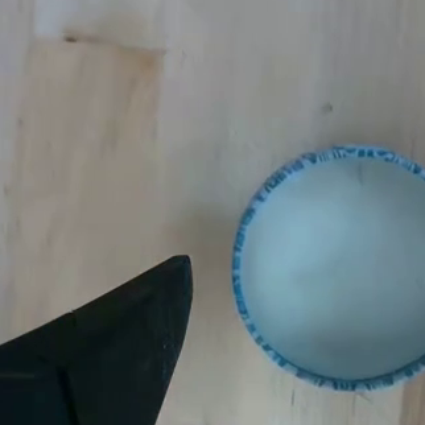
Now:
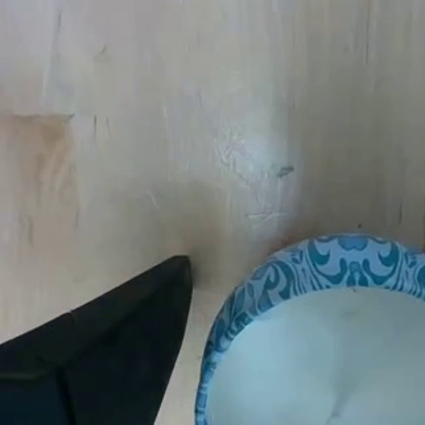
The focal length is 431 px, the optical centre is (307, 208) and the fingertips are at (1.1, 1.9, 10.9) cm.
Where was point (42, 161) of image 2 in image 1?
[135, 85]
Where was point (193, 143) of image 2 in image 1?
[258, 82]
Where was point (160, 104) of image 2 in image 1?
[236, 52]
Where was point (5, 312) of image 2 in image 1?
[75, 221]
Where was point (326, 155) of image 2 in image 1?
[359, 101]
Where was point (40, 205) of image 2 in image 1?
[126, 119]
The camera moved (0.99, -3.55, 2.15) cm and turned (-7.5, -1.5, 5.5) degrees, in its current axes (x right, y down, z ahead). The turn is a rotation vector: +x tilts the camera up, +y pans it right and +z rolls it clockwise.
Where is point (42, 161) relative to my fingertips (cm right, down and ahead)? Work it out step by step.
In image 1: (135, 85)
Lens distortion: small
Without the rotation = (135, 85) rotated by (7.5, 1.5, -5.5) degrees = (126, 41)
Disparity in y = 41 - 161 = -120 px
Pixels from centre = 41 - 208 = -167 px
Depth = (focal length · move down - pixels from centre · move ahead) / disparity = (431 · (-3.55) - (-167) · 2.15) / (-120) = (-1530.05 - (-359.05)) / (-120) = -1171 / (-120) = 9.8 cm
Right of the camera = (x - centre x) · depth / focal length = (42 - 307) · 9.8 / 431 = -6.0 cm
Down from the camera = (y - centre y) · depth / focal length = (161 - 208) · 9.8 / 431 = -1.1 cm
From the fingertips = (right, down, depth) - fingertips = (-6.0, -1.1, 9.8) - (1.1, 1.9, 10.9) = (-7.1, -3.0, -1.1) cm
Between the fingers? no
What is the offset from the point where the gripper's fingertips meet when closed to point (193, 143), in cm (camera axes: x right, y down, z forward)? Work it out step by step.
In image 1: (258, 82)
Lens distortion: small
Without the rotation = (258, 82) rotated by (7.5, 1.5, -5.5) degrees = (252, 24)
Disparity in y = 24 - 143 = -119 px
Pixels from centre = 24 - 208 = -184 px
Depth = (focal length · move down - pixels from centre · move ahead) / disparity = (431 · (-3.55) - (-184) · 2.15) / (-119) = (-1530.05 - (-395.6)) / (-119) = -1134.45 / (-119) = 9.5 cm
Right of the camera = (x - centre x) · depth / focal length = (193 - 307) · 9.5 / 431 = -2.5 cm
Down from the camera = (y - centre y) · depth / focal length = (143 - 208) · 9.5 / 431 = -1.4 cm
From the fingertips = (right, down, depth) - fingertips = (-2.5, -1.4, 9.5) - (1.1, 1.9, 10.9) = (-3.6, -3.3, -1.4) cm
Between the fingers? no
